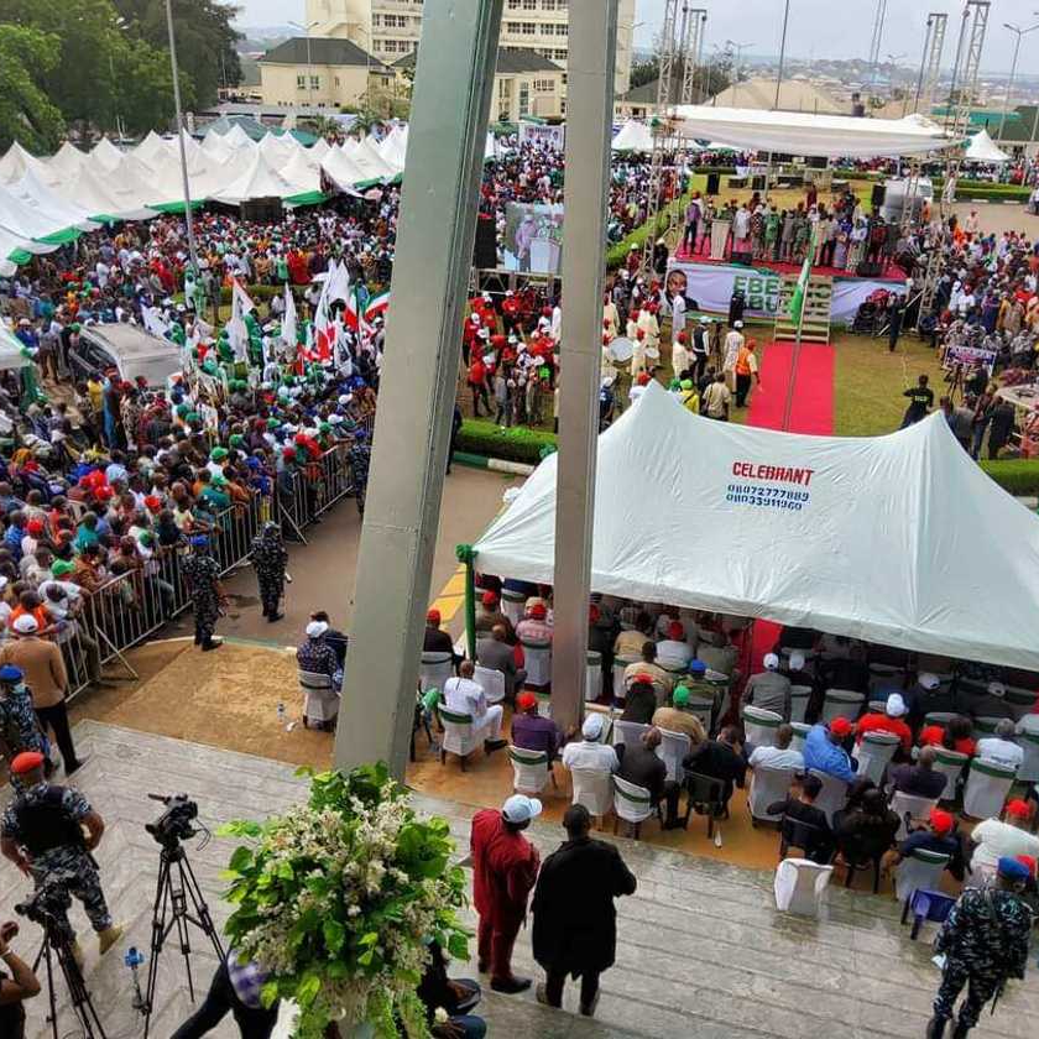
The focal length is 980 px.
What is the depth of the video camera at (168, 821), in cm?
551.6
